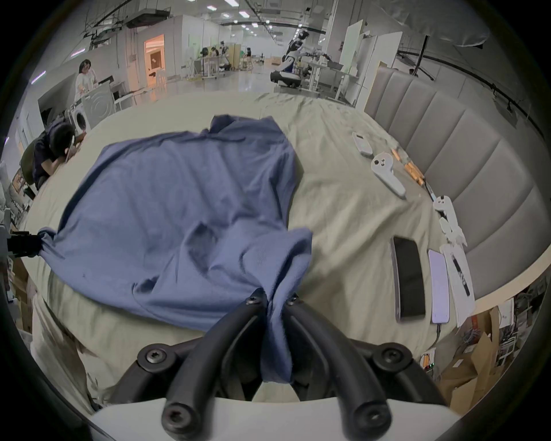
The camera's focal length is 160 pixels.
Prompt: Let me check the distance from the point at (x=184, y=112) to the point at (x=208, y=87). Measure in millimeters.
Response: approx. 3727mm

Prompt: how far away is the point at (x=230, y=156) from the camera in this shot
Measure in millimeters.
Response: approx. 324mm

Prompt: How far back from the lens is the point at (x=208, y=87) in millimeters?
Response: approx. 2757mm

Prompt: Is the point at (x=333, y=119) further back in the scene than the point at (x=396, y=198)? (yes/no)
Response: yes

